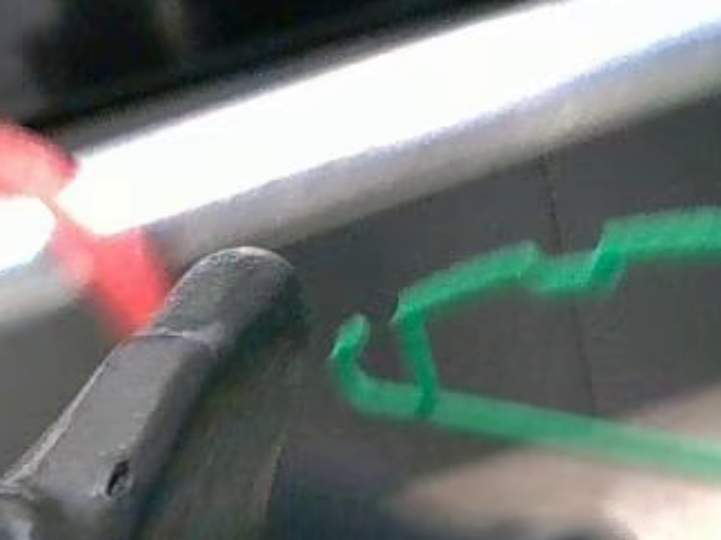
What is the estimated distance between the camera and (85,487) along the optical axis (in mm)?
65

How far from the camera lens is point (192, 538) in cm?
7.1

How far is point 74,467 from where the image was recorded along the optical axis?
66mm

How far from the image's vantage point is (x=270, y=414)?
8.9 cm

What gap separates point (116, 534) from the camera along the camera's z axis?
6.4 centimetres
